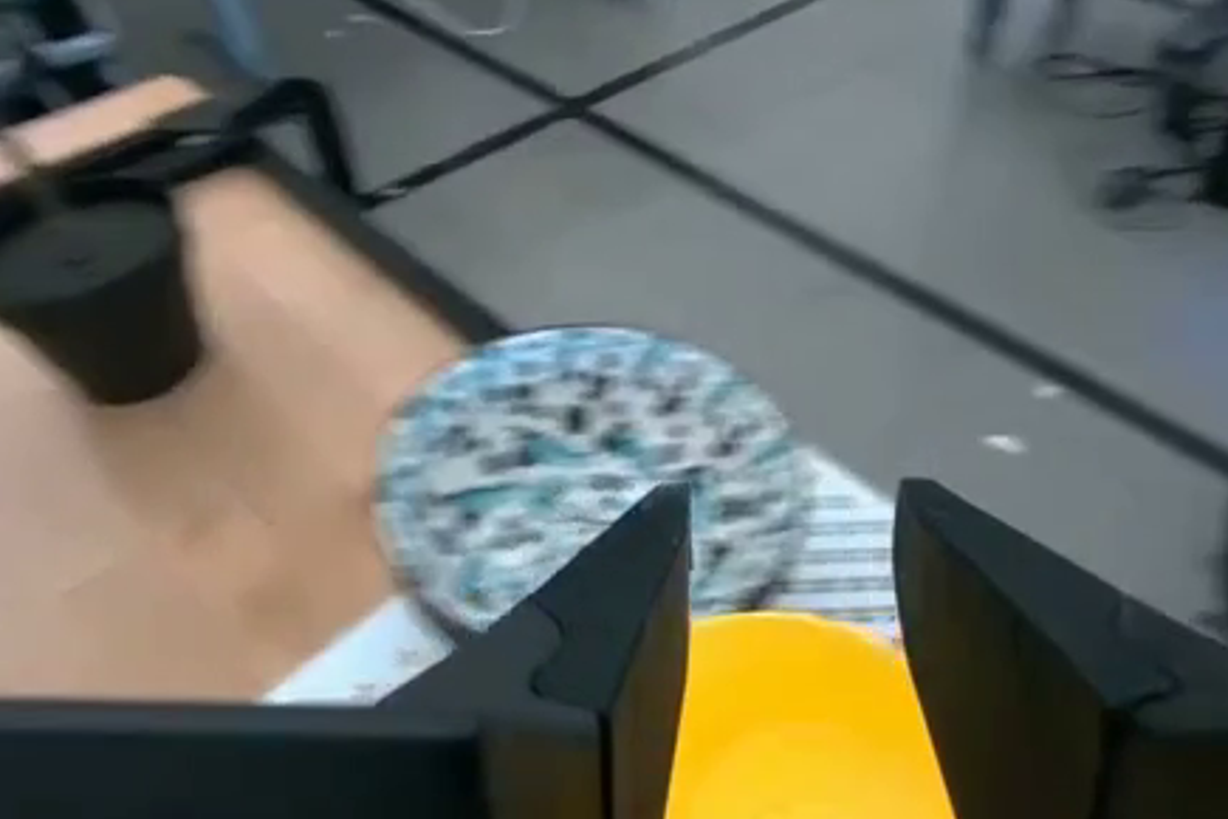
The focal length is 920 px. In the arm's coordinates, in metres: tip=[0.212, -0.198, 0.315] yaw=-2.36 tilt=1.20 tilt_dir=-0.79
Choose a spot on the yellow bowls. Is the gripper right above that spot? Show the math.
Yellow bowls: at (794, 724)
Where the gripper would land: below the picture
Gap right in the picture ≈ 0.012 m
Gap up in the picture ≈ 0.039 m
Picture right, in the arm's axes = (cos(yaw), sin(yaw)) = (cos(-2.36), sin(-2.36)) = (-0.710, -0.704)
Picture up, in the arm's axes = (-sin(yaw), cos(yaw)) = (0.704, -0.710)
Move = gap right × picture right + gap up × picture up = 0.012 × (-0.710, -0.704) + 0.039 × (0.704, -0.710) = (0.019, -0.036) m
Target = tip + move = (0.212, -0.198) + (0.019, -0.036) = (0.231, -0.234) m
Length of the move = √(0.019² + (-0.036)²) = 0.041 m
Lined up (within 0.02 m)? 0.041 ≥ 0.02, so no
